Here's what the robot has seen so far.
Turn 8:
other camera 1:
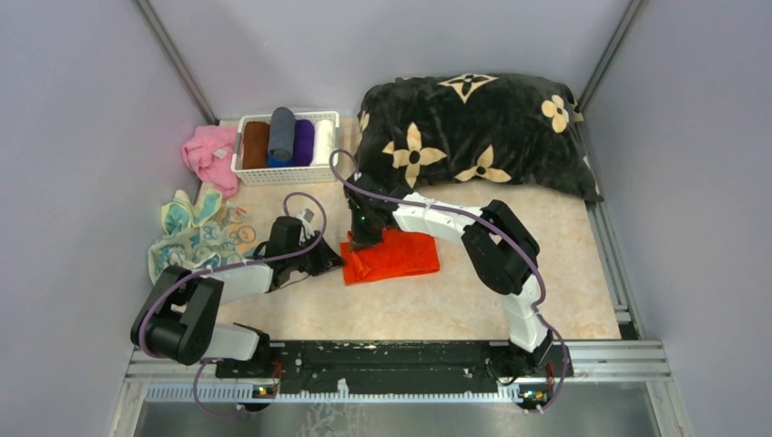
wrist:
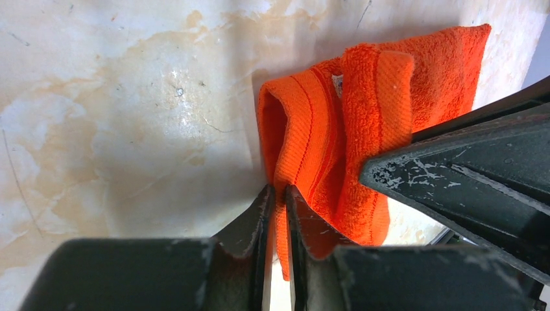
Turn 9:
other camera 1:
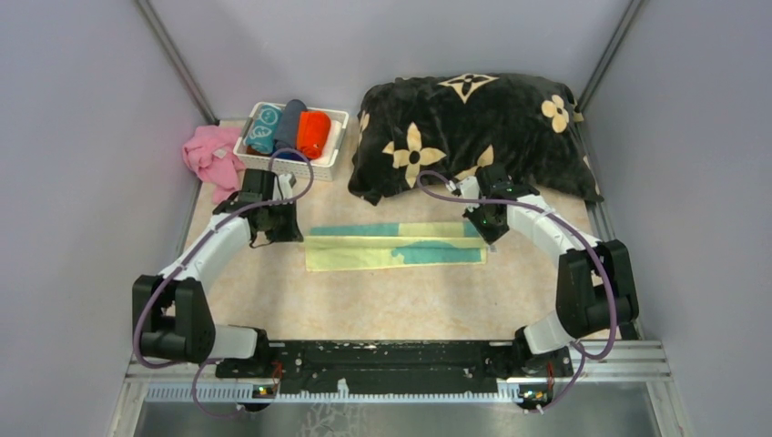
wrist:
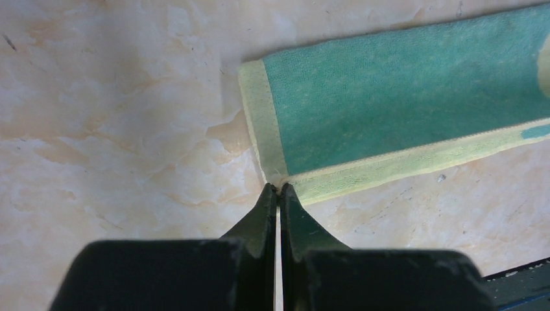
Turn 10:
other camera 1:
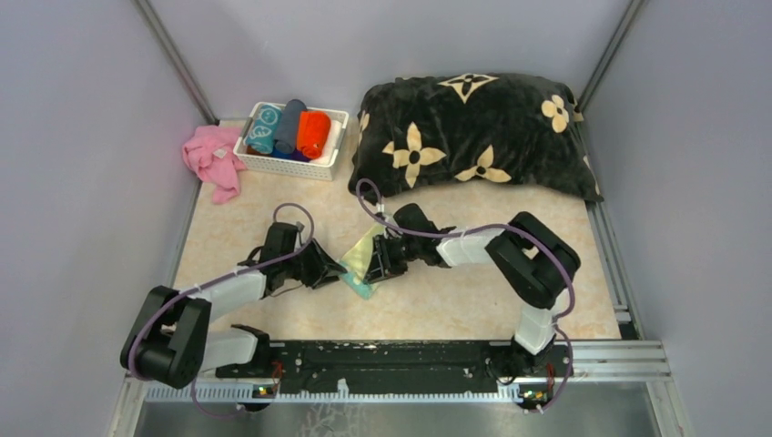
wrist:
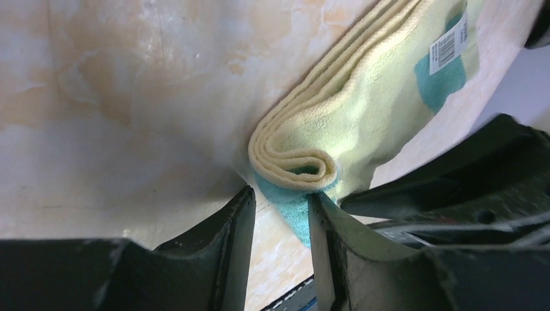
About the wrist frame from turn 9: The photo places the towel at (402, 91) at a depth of 214 mm.
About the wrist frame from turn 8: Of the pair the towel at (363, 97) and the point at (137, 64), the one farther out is the towel at (363, 97).
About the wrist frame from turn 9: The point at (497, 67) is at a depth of 224 mm.
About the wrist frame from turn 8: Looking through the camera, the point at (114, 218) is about 102 mm away.
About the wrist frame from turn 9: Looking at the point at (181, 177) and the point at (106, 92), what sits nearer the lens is the point at (106, 92).
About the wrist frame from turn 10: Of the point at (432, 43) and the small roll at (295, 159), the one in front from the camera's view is the small roll at (295, 159).
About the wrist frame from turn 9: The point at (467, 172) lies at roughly 272 mm from the camera.
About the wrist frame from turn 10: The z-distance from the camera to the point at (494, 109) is 671 mm.
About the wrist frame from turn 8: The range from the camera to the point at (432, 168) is 109 mm.
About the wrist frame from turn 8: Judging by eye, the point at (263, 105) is 127 mm from the camera.
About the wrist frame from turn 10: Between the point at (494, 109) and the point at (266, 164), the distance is 766 mm.
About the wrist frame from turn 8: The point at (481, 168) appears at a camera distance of 101 mm.
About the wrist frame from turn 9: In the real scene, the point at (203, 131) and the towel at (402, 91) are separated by 151 mm, point to point.
